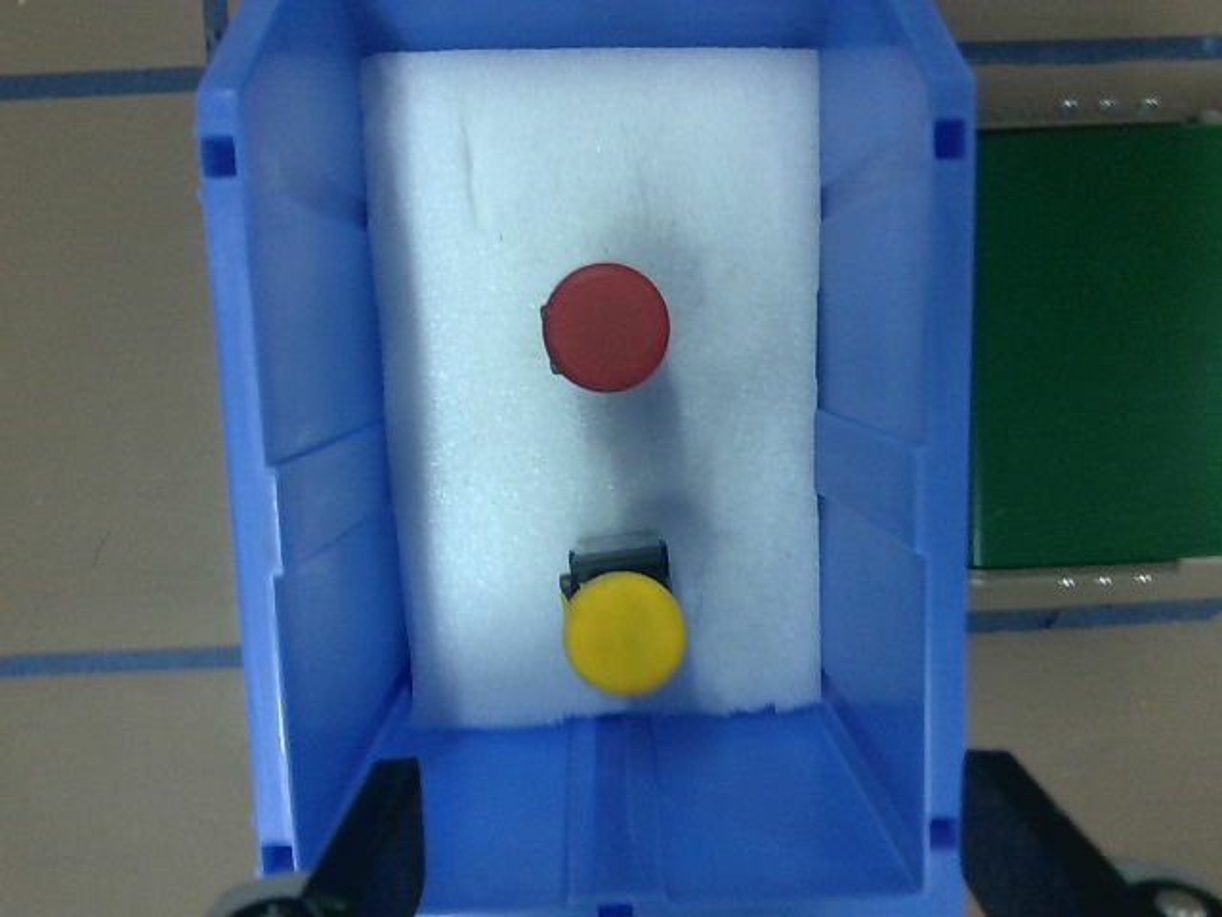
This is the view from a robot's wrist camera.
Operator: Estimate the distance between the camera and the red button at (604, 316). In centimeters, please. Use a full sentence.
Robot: By my estimate, the red button at (604, 316) is 26.1 centimetres from the camera.
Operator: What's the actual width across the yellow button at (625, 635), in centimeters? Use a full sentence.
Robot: The width across the yellow button at (625, 635) works out to 4.0 centimetres.
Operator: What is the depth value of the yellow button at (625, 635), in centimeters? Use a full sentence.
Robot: Measured from the camera, the yellow button at (625, 635) is 29.3 centimetres away.
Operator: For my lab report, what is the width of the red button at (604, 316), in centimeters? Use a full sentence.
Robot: To grasp the red button at (604, 316), the gripper must open about 3.7 centimetres.
